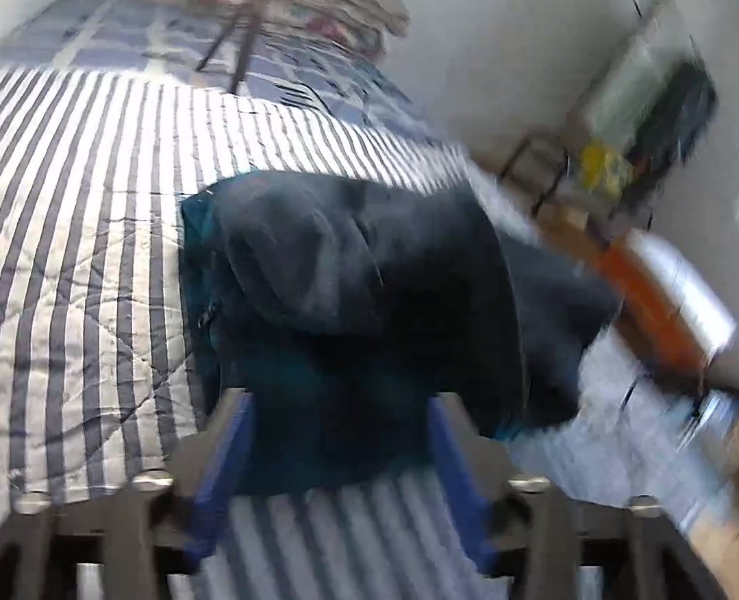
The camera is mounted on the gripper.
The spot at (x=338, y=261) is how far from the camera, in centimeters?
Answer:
21.5 centimeters.
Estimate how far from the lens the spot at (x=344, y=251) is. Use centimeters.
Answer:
21.6 centimeters.
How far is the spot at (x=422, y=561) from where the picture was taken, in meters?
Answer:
0.217 meters.
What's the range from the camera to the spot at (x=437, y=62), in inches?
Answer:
66.9 inches.
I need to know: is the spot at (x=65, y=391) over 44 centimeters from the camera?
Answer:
No.
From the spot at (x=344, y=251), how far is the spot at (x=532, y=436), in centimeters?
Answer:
24.3 centimeters.
